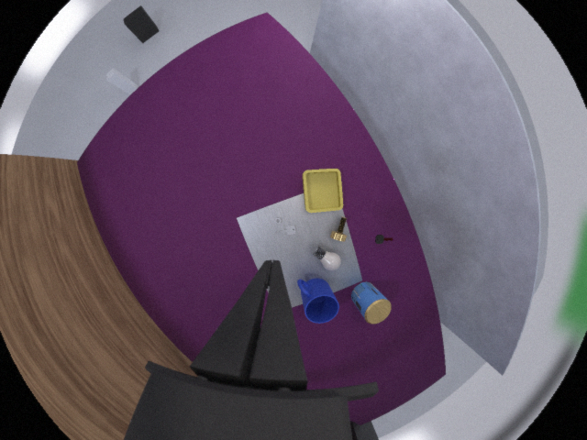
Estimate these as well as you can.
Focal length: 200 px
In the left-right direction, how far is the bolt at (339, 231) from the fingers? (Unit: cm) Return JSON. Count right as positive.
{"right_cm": 12.6}
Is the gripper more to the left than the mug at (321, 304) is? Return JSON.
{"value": true}
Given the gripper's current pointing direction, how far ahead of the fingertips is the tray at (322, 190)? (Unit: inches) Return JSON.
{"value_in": 12.2}
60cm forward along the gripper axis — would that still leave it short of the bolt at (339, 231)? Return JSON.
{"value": false}
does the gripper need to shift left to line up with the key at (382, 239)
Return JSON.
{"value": false}
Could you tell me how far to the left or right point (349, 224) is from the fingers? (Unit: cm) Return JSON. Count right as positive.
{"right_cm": 15.8}
